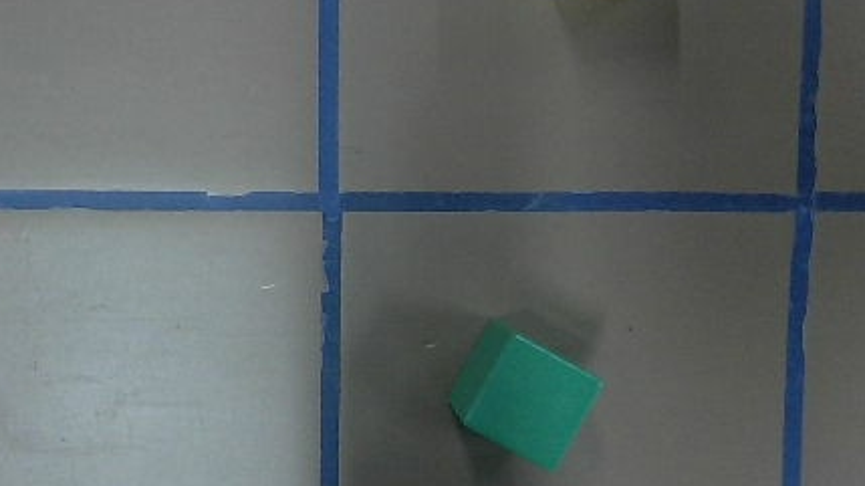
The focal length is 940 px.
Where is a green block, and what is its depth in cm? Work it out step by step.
Pixel: (521, 394)
Endpoints: (467, 364), (579, 428)
Apparent span = √((579 - 467)² + (428 - 364)²) = 129 px
Physical span ≈ 6.1 cm
Depth = focal length · physical span / apparent span = 940 · 6.1 / 129 = 44.4 cm
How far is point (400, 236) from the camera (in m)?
0.475
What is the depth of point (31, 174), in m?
0.472
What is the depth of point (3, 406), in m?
0.480
